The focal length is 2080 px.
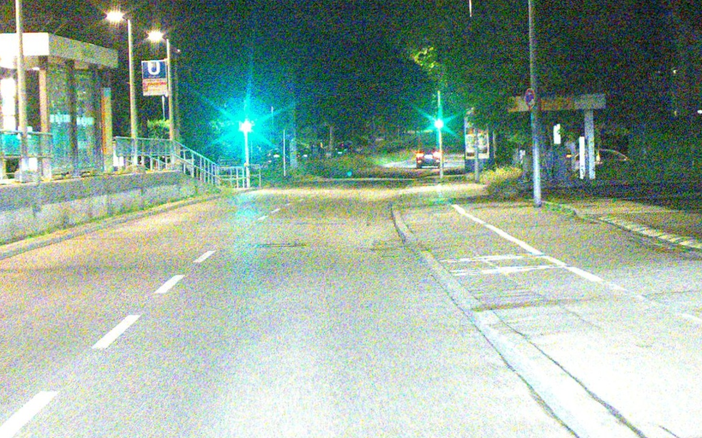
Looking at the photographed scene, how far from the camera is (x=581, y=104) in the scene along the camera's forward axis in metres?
62.5

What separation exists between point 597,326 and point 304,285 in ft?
26.1

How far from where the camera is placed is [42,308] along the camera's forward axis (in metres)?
20.8

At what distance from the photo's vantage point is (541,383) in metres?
12.8

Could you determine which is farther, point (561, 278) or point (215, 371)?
point (561, 278)

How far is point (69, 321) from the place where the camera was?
19.1m

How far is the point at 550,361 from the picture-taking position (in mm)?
13429

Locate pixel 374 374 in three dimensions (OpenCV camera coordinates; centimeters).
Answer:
(16, 103, 1396)

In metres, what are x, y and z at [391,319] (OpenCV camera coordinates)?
(0.37, 0.89, 18.68)

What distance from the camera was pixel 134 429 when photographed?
11.3 meters

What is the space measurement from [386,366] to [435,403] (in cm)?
234

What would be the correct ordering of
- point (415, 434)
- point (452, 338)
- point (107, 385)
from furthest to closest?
point (452, 338)
point (107, 385)
point (415, 434)

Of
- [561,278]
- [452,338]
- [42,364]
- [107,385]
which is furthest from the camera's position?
[561,278]

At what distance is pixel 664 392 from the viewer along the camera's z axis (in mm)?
11497

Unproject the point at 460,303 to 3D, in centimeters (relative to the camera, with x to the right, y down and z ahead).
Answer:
(105, 82, 2022)

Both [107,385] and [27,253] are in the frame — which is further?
[27,253]

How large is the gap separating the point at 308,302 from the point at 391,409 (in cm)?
886

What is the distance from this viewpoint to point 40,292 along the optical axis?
2297 centimetres

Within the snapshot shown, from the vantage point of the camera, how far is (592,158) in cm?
6953

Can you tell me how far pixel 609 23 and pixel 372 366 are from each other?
158 feet

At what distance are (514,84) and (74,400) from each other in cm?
5048

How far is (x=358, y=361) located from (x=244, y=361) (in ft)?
2.73

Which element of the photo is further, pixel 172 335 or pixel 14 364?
pixel 172 335
